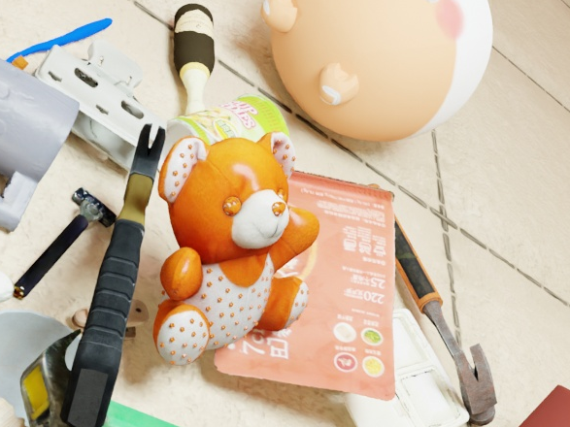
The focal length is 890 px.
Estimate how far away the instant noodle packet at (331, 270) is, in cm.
81.7
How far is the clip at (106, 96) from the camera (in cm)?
82.6
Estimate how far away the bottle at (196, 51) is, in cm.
97.6
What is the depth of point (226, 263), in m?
0.642
